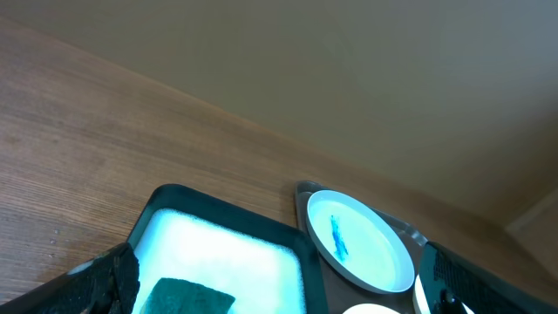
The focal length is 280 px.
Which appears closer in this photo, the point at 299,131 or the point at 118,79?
the point at 118,79

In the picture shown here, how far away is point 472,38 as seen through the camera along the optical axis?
1.902 feet

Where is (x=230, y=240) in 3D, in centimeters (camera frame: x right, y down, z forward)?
(-5.4, 9.0, 30.9)

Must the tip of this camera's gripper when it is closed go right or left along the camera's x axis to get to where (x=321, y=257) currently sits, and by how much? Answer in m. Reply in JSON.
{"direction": "right", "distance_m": 0.055}

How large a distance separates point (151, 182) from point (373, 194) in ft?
1.520

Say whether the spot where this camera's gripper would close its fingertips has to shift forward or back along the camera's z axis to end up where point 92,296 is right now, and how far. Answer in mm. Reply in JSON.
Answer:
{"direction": "back", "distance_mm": 21}

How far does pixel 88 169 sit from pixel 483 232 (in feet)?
3.077

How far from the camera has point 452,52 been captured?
592 mm

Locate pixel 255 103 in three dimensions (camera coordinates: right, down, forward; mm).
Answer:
(-53, -117, 614)

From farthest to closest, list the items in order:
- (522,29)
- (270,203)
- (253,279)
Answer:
(522,29) > (270,203) > (253,279)

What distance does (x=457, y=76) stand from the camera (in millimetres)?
622

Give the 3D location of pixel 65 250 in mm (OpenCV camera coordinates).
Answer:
(-178, 77, 232)

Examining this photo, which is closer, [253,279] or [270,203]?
[253,279]

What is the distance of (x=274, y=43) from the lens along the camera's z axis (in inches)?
21.60

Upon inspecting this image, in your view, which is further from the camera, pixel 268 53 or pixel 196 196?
pixel 268 53

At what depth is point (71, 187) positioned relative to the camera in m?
0.282

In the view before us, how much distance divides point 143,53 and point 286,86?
0.285 meters

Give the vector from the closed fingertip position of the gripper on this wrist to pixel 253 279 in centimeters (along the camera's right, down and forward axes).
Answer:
(-2.6, 8.9, 18.8)

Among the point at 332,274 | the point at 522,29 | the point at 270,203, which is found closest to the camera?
the point at 332,274

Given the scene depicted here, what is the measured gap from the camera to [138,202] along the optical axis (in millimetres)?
307

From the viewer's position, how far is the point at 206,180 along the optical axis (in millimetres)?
393

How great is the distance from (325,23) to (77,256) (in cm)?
52.2

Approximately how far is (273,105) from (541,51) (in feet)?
1.950

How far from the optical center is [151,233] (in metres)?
0.271

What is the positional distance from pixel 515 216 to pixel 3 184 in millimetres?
1222

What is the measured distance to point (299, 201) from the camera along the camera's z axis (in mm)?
455

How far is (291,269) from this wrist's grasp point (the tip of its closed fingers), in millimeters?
238
